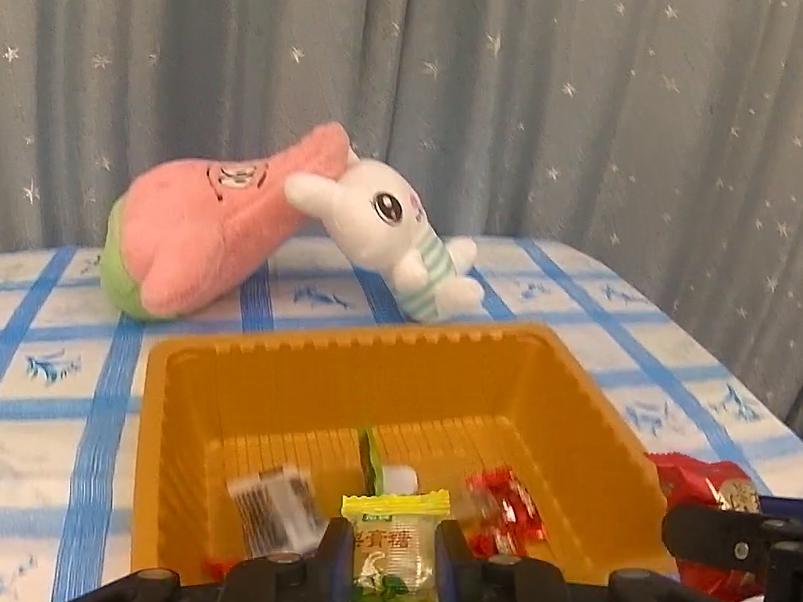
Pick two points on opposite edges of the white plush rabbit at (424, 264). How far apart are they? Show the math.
Actual size ≈ 15.8 cm
Edge pixels: (337, 180), (474, 311)
Apparent size = √((474 − 337)² + (311 − 180)²) = 190 px
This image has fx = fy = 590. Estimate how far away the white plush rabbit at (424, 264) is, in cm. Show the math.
Depth = focal length × actual size ÷ apparent size = 590 × 15.8 ÷ 190 = 49.1 cm
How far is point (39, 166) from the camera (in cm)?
57.5
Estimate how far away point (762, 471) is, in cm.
40.6
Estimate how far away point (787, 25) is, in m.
0.703
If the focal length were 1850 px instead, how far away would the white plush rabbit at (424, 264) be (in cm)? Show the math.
Depth = focal length × actual size ÷ apparent size = 1850 × 15.8 ÷ 190 = 153.8 cm
